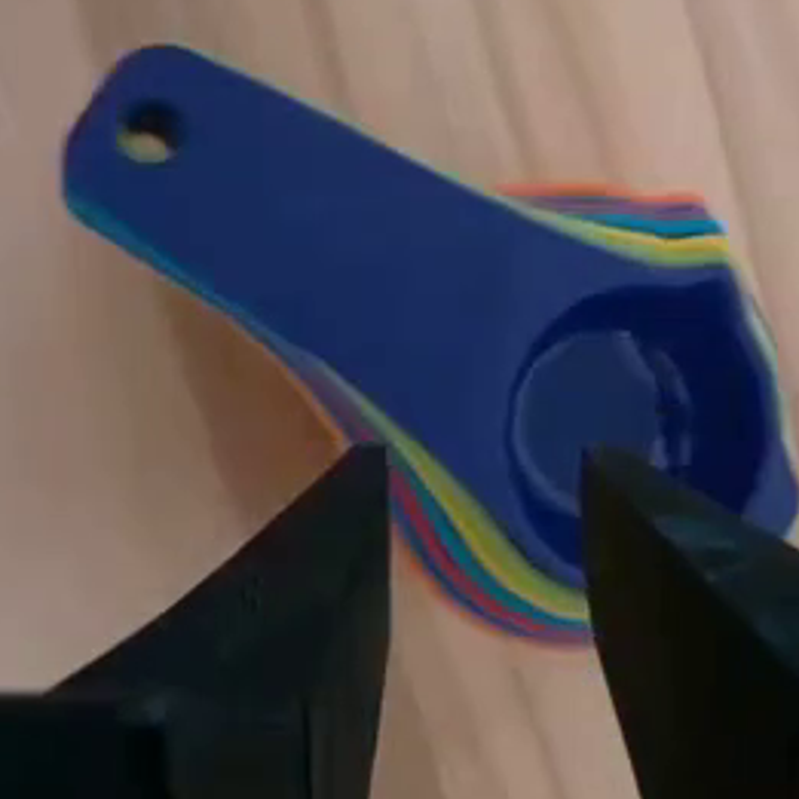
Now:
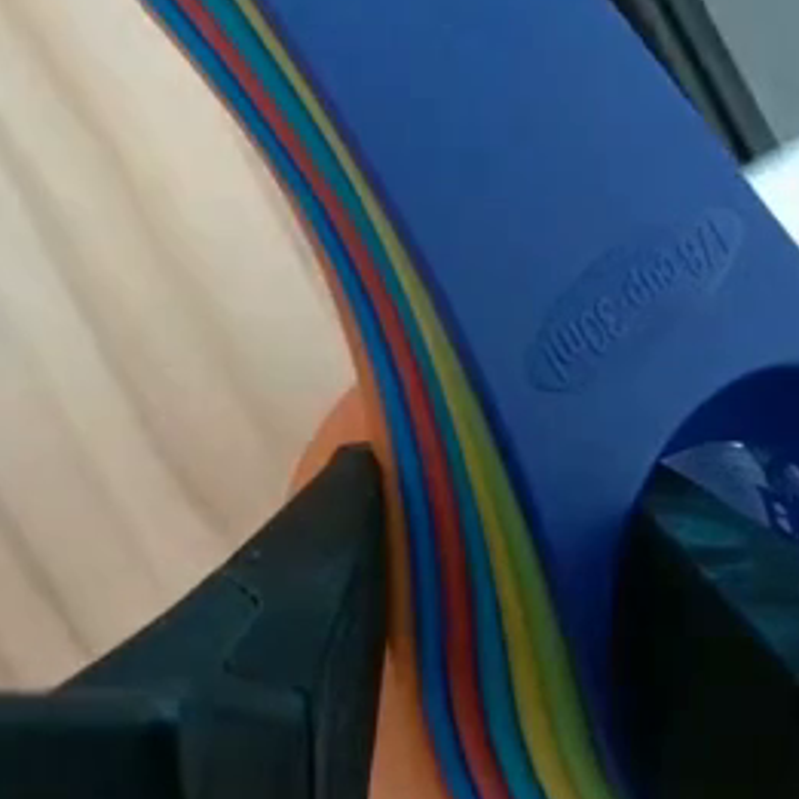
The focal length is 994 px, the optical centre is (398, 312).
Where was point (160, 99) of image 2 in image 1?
[697, 150]
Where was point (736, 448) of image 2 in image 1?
moved
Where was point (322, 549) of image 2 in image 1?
on the gripper
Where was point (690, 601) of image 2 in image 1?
on the gripper
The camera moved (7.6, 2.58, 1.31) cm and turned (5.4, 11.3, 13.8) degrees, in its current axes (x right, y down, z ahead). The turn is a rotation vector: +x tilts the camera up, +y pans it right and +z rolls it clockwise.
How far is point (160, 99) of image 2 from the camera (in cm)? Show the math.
In image 1: (697, 150)
Lens distortion: small
With the camera's turn undone = (697, 150) rotated by (-5.4, -11.3, -13.8) degrees = (458, 208)
Disparity in x = 458 - 160 = 298 px
Pixels from centre = 458 - 398 = 60 px
Depth = (focal length * move right - pixels from centre * move ahead) / disparity = (994 * 7.6 - 60 * 1.31) / 298 = (7554.4 - 78.6) / 298 = 7475.8 / 298 = 25.1 cm
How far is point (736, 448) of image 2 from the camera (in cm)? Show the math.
In image 1: it moved, so can't triangulate
Estimated depth: about 10.8 cm
